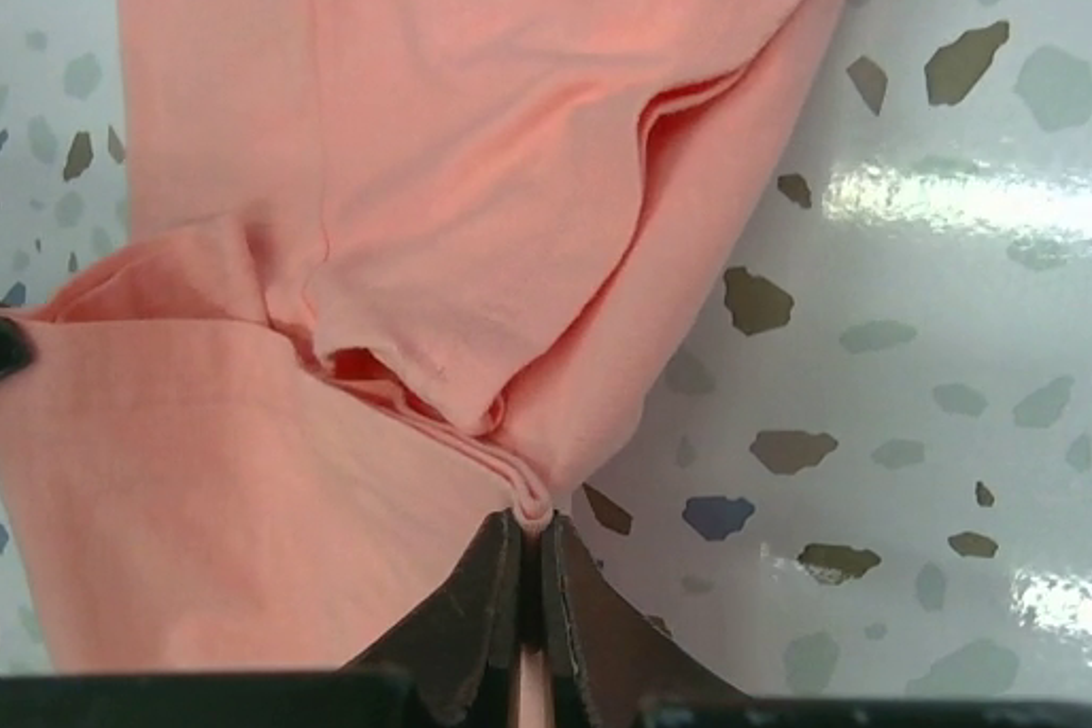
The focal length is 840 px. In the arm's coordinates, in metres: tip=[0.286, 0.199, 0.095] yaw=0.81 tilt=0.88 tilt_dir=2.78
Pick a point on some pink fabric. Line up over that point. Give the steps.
Pink fabric: at (453, 156)
Where the gripper would land: (666, 476)
Offset right in the picture ≈ -0.050 m
Offset up in the picture ≈ 0.083 m
Picture right, in the arm's axes = (cos(yaw), sin(yaw)) = (cos(0.81), sin(0.81)) = (0.689, 0.724)
Picture up, in the arm's axes = (-sin(yaw), cos(yaw)) = (-0.724, 0.689)
Move = offset right × picture right + offset up × picture up = -0.050 × (0.689, 0.724) + 0.083 × (-0.724, 0.689) = (-0.095, 0.021) m
Target = tip + move = (0.286, 0.199) + (-0.095, 0.021) = (0.191, 0.220) m
Length of the move = √((-0.095)² + 0.021²) = 0.097 m
Lined up to begin with (within 0.02 m)? 0.097 ≥ 0.02, so no
